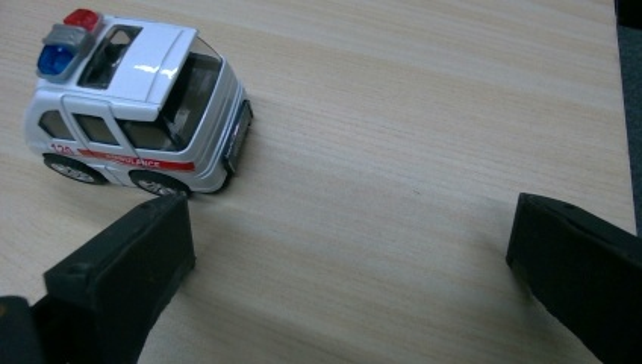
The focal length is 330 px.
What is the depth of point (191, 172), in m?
0.090
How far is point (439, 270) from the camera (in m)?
0.095
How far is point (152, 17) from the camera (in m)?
0.142
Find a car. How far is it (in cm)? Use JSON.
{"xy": [137, 106], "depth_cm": 7.3}
